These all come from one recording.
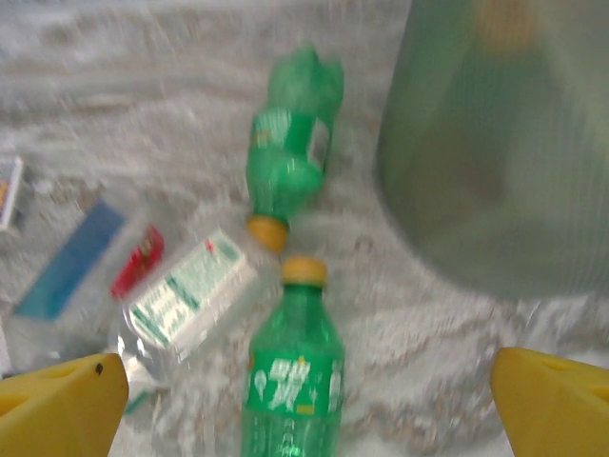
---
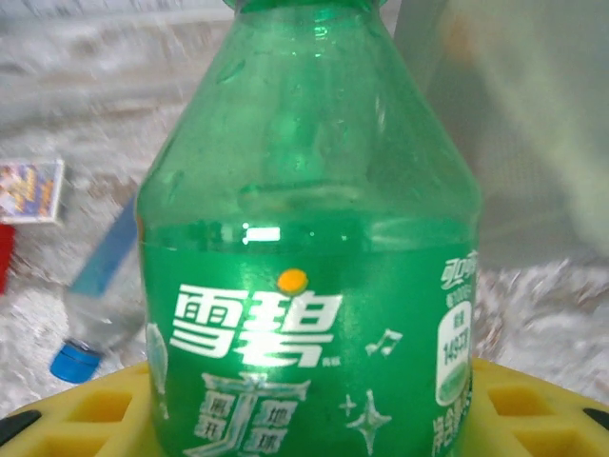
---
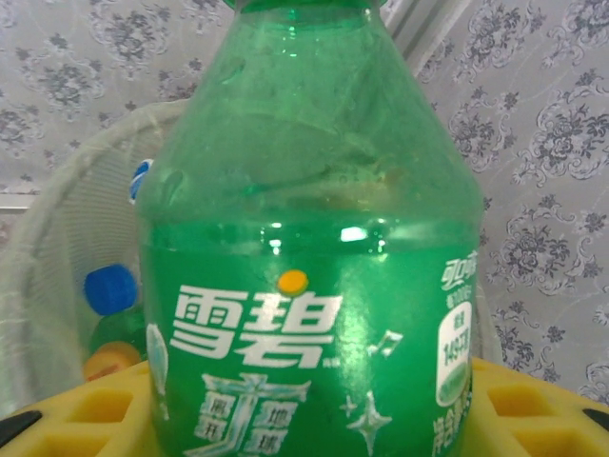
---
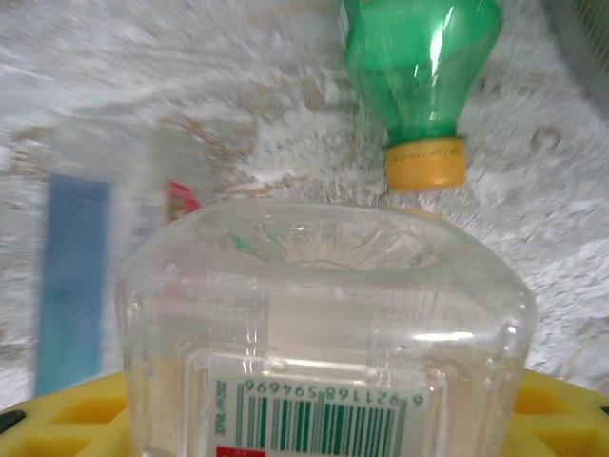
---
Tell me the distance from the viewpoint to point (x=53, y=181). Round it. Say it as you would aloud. Eighteen centimetres.
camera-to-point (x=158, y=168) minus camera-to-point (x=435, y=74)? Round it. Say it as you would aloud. Five centimetres.
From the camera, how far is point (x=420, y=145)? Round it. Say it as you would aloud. Fourteen centimetres.
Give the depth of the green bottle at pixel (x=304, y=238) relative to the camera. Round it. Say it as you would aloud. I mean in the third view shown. Five centimetres.
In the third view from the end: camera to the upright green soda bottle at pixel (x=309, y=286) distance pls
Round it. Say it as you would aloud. Five centimetres.
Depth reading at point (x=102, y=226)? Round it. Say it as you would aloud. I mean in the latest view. Eighteen centimetres.
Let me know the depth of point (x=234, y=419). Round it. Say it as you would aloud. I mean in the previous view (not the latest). Six centimetres.
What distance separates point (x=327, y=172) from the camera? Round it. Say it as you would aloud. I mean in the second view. Six centimetres.
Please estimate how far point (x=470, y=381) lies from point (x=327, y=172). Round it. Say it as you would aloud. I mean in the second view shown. Five centimetres.
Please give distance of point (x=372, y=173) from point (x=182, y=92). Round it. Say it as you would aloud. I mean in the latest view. Ten centimetres.
